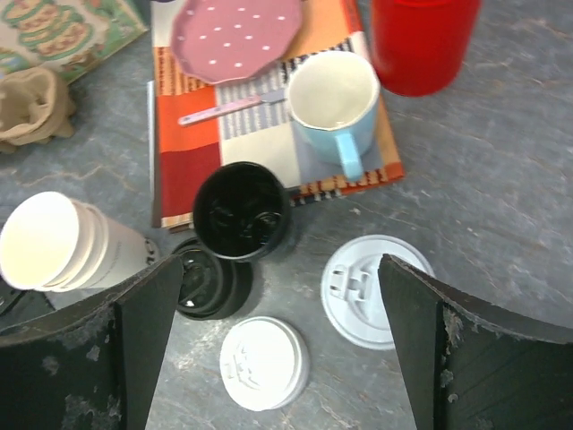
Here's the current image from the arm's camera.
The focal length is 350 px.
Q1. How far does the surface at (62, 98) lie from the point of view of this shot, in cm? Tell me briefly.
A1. The surface at (62, 98) appears at a camera distance of 49.7 cm.

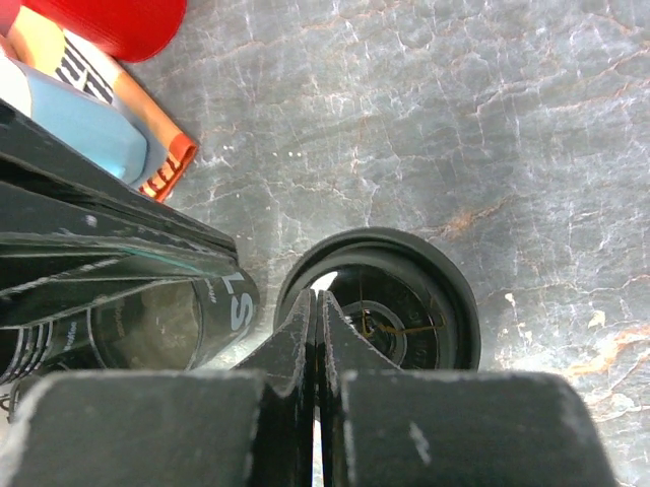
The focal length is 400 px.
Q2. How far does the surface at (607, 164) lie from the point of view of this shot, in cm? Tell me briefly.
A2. The surface at (607, 164) appears at a camera distance of 23.2 cm.

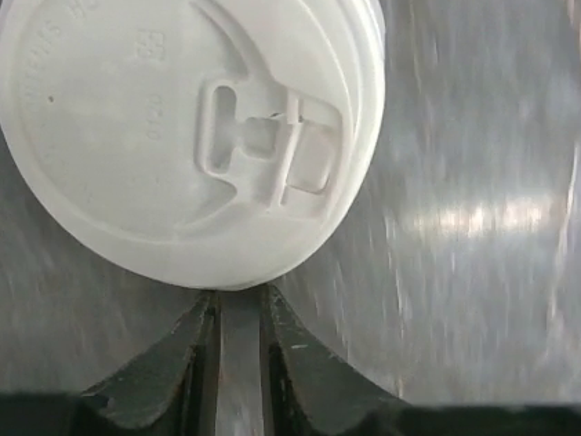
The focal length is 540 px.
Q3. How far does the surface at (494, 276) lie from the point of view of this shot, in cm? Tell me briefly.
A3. The surface at (494, 276) appears at a camera distance of 14.5 cm.

